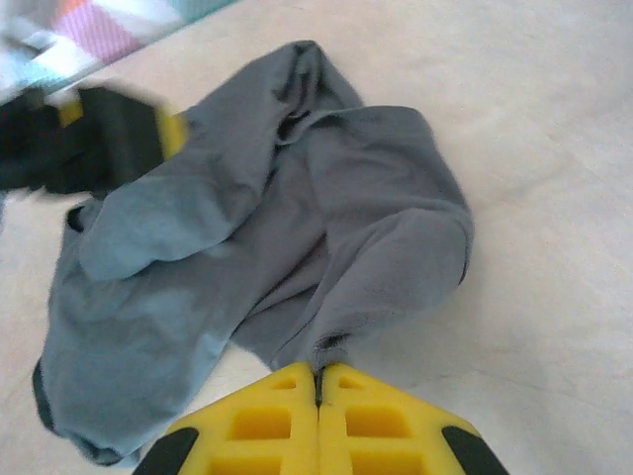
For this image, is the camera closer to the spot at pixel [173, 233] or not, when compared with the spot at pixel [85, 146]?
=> No.
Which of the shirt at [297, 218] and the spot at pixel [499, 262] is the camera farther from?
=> The shirt at [297, 218].
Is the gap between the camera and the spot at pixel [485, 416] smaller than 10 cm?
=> No.
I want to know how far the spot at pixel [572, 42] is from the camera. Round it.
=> 30 cm.
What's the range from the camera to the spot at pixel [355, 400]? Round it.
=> 7 cm.
